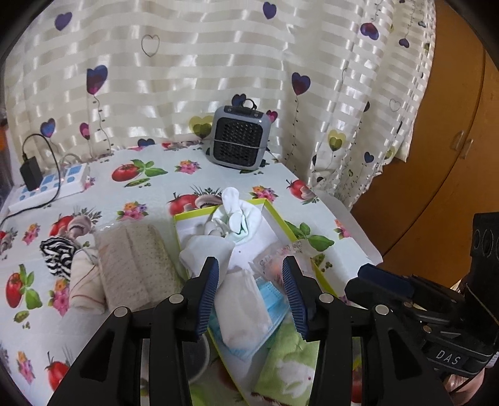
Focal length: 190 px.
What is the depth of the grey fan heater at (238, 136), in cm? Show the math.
Real span ≈ 11.9 cm
Endpoints: (210, 131), (267, 143)
Apparent span = sqrt((267 - 210)^2 + (143 - 131)^2) = 58 px
Depth = focal length * real span / apparent span = 190 * 11.9 / 58 = 39.0 cm
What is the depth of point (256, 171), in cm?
43.5
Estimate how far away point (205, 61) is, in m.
0.331
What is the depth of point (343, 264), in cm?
28.5
